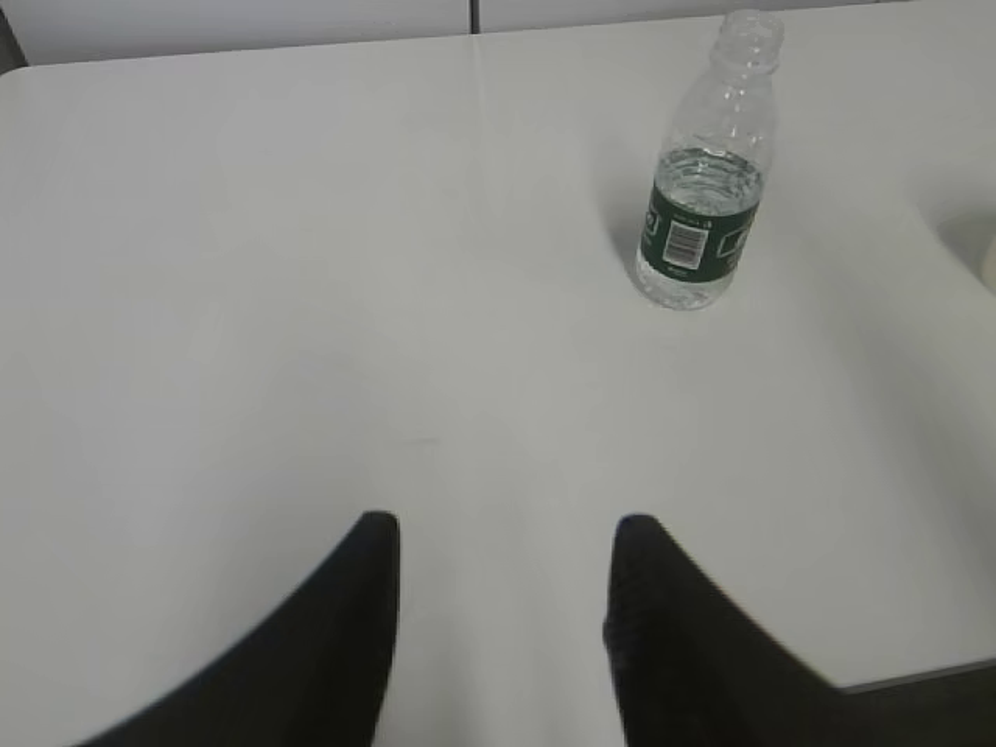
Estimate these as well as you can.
The left-right offset of the bottle with respect to the end effector is 0.099 m right.
From the viewpoint of this photo, the bottle is 0.386 m away.
